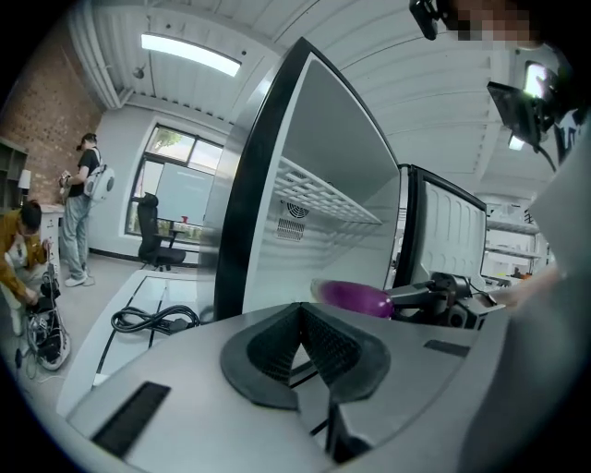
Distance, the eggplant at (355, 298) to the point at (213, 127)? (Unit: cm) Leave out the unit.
330.4

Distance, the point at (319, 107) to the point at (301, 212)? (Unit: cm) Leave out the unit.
24.4

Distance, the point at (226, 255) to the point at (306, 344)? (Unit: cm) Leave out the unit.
9.3

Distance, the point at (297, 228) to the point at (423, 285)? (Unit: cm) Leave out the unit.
31.1

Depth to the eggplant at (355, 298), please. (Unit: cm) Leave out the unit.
14.6

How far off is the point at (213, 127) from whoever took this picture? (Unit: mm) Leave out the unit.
2027

